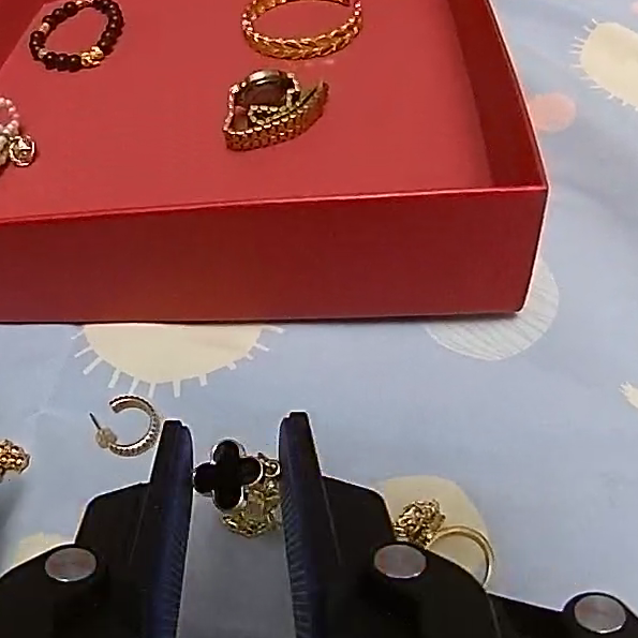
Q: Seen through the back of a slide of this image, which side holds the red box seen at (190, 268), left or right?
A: Right.
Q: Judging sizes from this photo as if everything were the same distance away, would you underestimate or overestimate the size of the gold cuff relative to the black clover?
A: Underestimate.
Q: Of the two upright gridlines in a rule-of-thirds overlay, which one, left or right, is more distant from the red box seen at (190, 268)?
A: Right.
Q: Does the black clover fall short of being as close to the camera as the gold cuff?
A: No.
